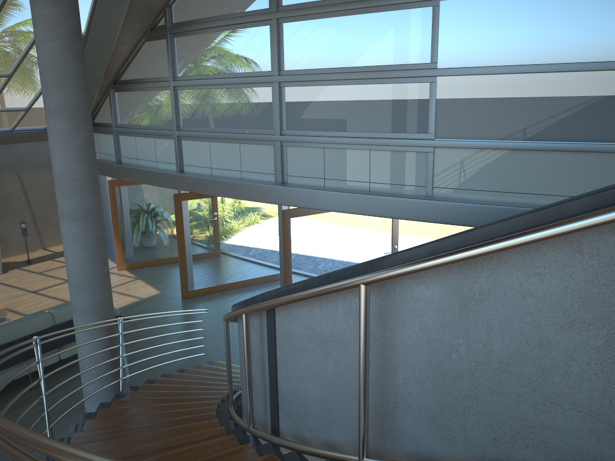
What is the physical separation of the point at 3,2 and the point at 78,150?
427 centimetres

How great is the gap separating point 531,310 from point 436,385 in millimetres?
471

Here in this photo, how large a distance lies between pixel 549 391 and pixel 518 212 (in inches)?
202

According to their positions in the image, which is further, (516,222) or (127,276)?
(127,276)

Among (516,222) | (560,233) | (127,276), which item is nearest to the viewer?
(560,233)

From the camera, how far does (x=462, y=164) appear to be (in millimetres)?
6784

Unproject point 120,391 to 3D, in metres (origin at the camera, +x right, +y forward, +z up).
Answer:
(-1.90, 5.41, -1.64)

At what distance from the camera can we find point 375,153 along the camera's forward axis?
738 cm

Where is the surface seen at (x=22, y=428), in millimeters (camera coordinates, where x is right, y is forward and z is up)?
(-401, 750, -279)

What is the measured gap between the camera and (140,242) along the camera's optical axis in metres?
11.6

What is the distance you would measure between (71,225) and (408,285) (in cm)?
388

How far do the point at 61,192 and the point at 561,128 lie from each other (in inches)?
212

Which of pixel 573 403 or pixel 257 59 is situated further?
pixel 257 59

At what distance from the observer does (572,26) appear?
5.86 metres

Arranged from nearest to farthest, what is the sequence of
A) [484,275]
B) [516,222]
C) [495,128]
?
[516,222]
[484,275]
[495,128]

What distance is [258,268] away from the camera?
10.5 meters

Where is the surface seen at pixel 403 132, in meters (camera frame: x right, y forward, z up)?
(1.28, 7.11, 1.31)

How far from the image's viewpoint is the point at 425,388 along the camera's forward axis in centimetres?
188

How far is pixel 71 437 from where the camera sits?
11.9 feet

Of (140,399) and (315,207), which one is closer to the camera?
(140,399)

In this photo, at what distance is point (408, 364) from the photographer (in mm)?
1921

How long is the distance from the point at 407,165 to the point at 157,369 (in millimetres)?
4397

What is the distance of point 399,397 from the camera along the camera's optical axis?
1.99 meters
